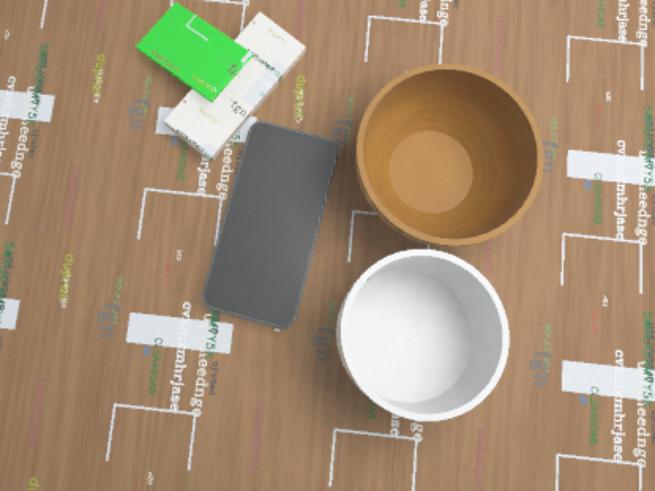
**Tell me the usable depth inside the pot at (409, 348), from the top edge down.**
6 cm

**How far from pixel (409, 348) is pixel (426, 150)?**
15 cm

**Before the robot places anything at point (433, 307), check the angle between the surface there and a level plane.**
0°

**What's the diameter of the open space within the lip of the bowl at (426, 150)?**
12 cm

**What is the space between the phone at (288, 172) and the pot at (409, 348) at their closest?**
3 cm

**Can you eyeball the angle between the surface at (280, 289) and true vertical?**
90°

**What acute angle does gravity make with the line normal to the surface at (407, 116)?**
50°

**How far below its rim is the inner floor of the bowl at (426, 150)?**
6 cm

